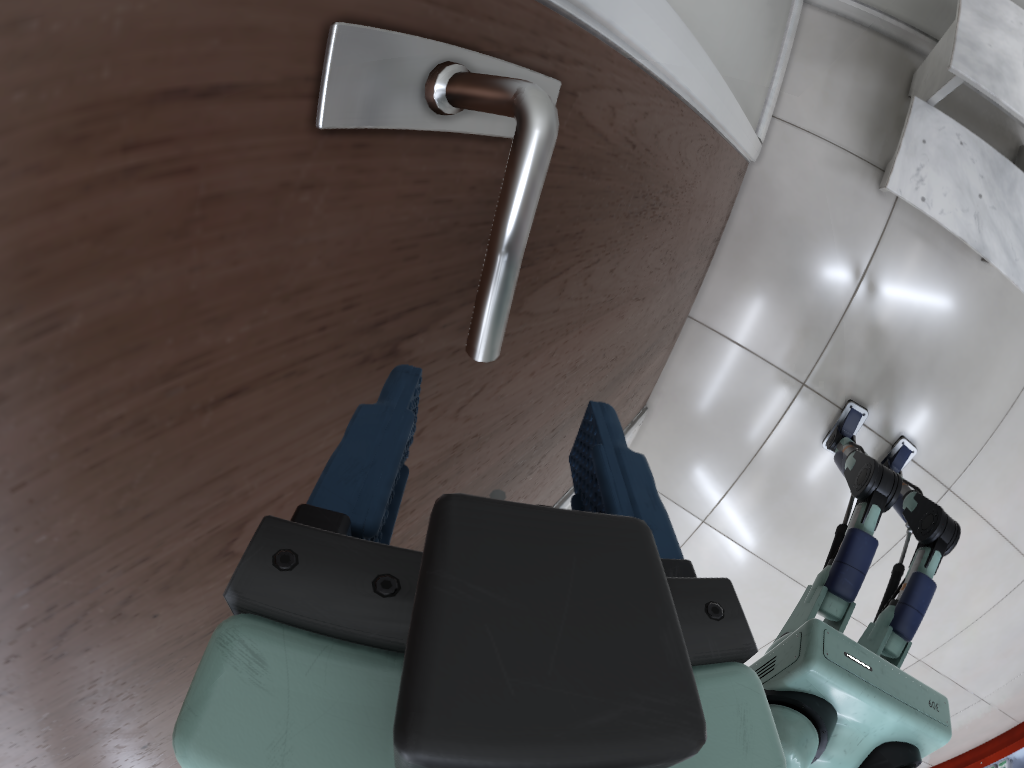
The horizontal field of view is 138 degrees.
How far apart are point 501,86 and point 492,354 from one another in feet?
0.38

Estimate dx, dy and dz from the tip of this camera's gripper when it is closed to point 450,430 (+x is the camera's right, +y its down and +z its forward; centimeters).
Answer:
(-4.5, 2.5, 17.8)

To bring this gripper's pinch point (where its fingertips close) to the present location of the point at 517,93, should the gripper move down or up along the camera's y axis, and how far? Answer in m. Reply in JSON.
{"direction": "up", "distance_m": 0.117}

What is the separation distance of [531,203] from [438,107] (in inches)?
2.45

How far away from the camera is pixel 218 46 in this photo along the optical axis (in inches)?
3.06

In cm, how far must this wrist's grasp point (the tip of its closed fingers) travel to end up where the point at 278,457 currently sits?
12.5

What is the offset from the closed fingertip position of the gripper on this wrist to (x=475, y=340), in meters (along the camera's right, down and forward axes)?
(-0.012, -0.031, 0.033)

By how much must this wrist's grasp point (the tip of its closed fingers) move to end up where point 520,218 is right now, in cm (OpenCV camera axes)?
(0.8, -7.3, -0.8)

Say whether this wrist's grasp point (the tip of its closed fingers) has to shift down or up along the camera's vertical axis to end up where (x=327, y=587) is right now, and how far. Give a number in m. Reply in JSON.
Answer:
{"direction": "down", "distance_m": 0.021}

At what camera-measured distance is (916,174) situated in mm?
455

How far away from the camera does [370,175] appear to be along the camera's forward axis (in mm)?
157

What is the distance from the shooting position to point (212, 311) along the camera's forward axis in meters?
0.13

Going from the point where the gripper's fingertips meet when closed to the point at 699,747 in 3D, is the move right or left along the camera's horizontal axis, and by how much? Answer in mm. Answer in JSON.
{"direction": "right", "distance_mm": 23}

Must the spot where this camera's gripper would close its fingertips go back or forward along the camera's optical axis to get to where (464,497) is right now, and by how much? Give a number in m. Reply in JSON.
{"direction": "back", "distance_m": 0.104}

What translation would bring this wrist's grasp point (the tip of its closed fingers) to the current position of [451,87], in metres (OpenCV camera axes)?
(-0.020, -0.132, -0.016)

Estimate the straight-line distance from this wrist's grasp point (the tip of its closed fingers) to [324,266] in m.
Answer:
0.10

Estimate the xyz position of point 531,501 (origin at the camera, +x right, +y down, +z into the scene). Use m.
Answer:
(0.033, 0.200, 0.703)

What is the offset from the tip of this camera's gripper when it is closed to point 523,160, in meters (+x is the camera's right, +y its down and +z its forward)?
(0.009, -0.092, -0.020)

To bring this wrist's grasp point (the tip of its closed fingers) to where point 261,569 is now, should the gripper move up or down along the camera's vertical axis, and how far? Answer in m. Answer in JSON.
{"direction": "down", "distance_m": 0.018}
